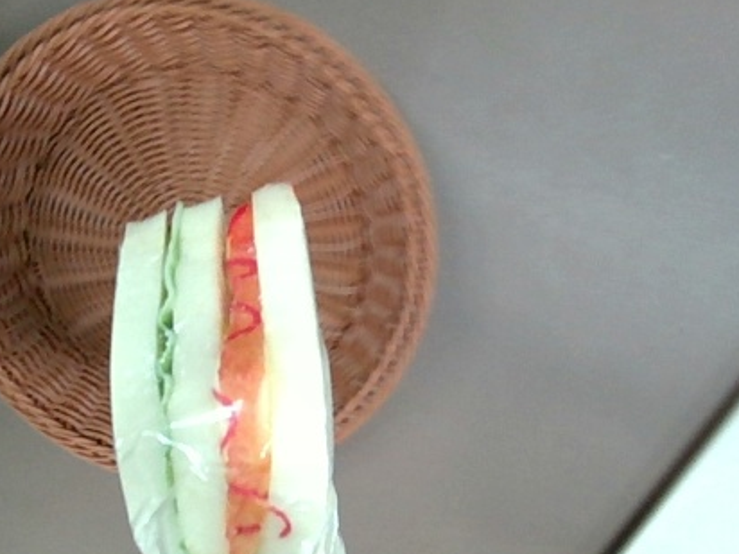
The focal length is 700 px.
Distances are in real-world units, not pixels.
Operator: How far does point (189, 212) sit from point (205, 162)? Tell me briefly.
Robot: Roughly 29.9 cm in a straight line.
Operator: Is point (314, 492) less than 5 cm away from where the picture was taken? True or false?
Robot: False.
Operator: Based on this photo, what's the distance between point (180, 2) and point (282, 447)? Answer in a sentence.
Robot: It comes to 31.5 cm.
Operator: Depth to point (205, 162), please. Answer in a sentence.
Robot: It's about 43.1 cm away.
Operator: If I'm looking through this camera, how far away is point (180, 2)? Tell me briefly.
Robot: Maybe 37.1 cm.
